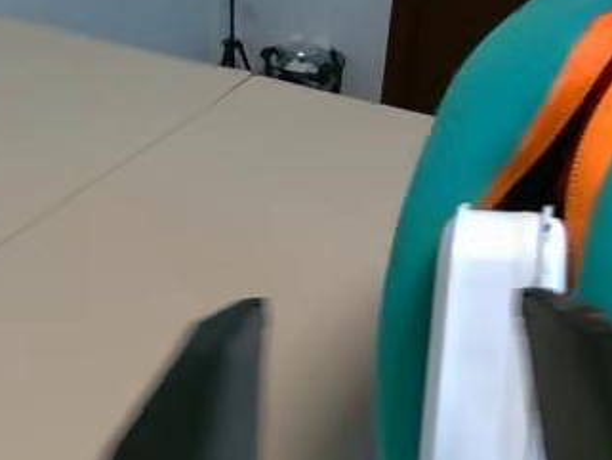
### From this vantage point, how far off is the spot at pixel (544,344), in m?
0.11

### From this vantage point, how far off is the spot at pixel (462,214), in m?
0.18

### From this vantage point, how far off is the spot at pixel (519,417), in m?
0.16

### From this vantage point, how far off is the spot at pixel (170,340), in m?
0.45

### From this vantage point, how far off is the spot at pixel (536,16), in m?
0.22

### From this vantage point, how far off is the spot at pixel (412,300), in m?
0.21

